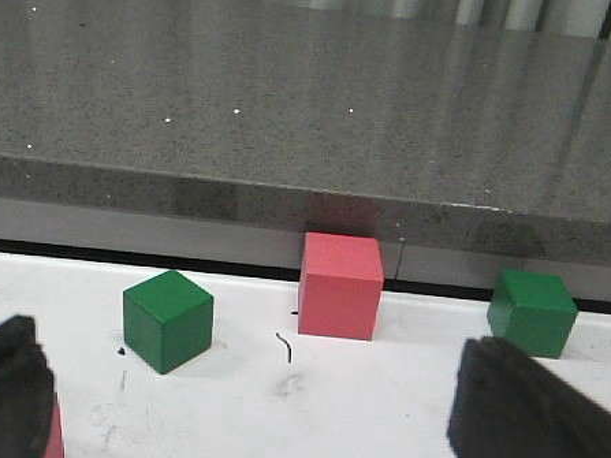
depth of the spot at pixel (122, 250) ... 59.0cm
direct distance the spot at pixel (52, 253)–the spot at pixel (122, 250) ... 6.3cm
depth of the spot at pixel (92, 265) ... 57.9cm
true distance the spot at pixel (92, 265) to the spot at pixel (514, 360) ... 52.6cm
